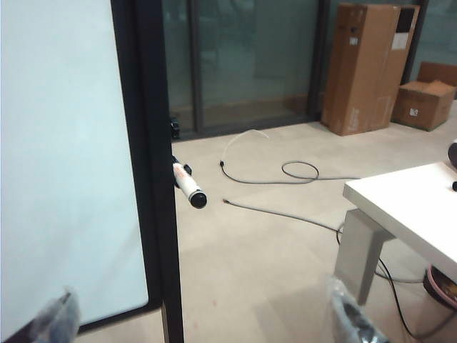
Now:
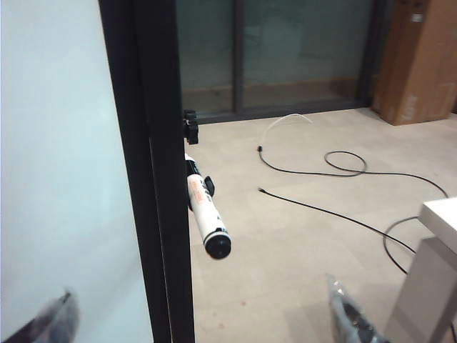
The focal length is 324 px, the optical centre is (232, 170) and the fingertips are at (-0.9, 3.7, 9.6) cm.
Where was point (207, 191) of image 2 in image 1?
[187, 172]
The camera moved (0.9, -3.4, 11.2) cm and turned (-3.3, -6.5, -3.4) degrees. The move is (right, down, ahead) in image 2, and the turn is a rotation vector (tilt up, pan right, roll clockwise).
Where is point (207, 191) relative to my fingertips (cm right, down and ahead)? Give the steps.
Match in image 1: (187, 172)
Lens distortion: small
Without the rotation = (187, 172) rotated by (3.3, 6.5, 3.4) degrees = (225, 152)
Parallax in y = 152 - 191 = -39 px
Pixels from centre = 152 - 170 = -18 px
Depth = (focal length * move down - pixels from centre * move ahead) / parallax = (324 * (-3.4) - (-18) * 11.2) / (-39) = (-1101.6 - (-201.6)) / (-39) = -900 / (-39) = 23.1 cm
Right of the camera = (x - centre x) * depth / focal length = (207 - 232) * 23.1 / 324 = -1.8 cm
Down from the camera = (y - centre y) * depth / focal length = (191 - 170) * 23.1 / 324 = 1.5 cm
Offset = (right, down, depth) - fingertips = (-1.8, 1.5, 23.1) - (-0.9, 3.7, 9.6) = (-0.9, -2.2, 13.5) cm
Is that point where the fingertips would close? no
